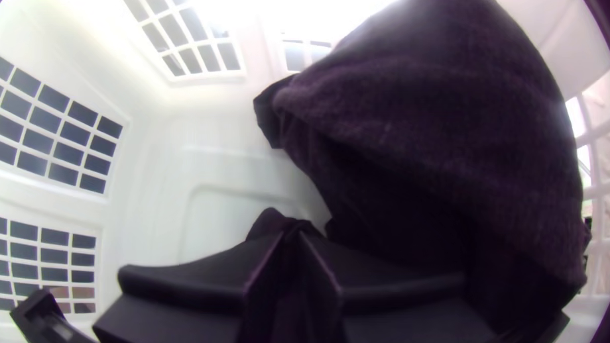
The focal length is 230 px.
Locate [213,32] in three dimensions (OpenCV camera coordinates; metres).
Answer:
(-0.065, -0.104, 0.136)

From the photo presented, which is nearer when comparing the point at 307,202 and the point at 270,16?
the point at 270,16

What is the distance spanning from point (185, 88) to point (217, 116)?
46 mm

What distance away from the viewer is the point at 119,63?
5.70 inches

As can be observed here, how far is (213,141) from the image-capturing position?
20.6 cm

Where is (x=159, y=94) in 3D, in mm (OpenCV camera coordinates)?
(-153, -84, 198)

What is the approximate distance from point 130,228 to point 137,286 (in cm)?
22.0

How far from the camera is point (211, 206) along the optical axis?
19.1cm

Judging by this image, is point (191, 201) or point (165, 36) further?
point (191, 201)

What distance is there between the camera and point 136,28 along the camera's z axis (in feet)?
0.391

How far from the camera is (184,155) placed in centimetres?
20.4

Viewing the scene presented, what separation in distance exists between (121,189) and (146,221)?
0.048 meters

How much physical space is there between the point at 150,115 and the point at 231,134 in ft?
0.342

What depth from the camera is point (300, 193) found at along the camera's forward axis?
188 mm

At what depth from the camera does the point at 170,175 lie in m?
0.200

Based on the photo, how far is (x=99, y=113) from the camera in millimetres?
155
